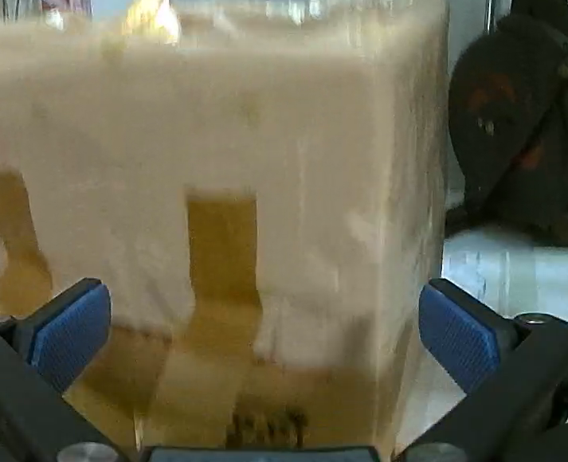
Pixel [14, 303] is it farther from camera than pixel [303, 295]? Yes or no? Yes
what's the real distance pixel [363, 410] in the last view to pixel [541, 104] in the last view 45.4 in
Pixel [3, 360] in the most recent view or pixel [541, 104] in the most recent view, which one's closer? Pixel [3, 360] in the most recent view
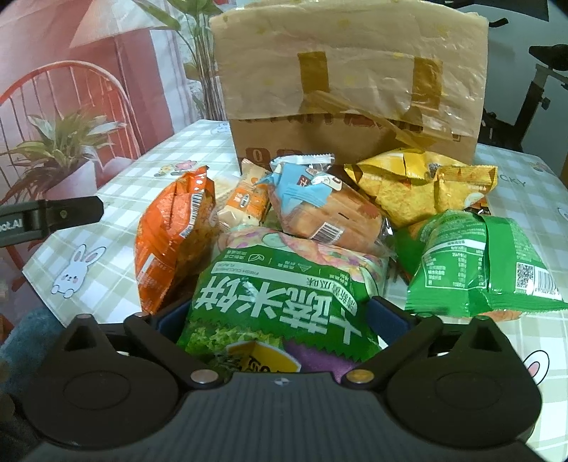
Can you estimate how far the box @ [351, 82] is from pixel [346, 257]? 7.0 in
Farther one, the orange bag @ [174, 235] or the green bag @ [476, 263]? The orange bag
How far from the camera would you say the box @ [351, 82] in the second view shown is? 8.5 in
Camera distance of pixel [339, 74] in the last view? 8.5 in
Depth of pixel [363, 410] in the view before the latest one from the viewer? 9.2 in
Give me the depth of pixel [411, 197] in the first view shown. 8.7 in
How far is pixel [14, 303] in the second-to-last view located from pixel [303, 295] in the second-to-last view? 6.3 in
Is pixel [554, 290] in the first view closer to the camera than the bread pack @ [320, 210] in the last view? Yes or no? No
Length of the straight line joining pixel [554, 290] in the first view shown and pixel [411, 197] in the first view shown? 10.2 in
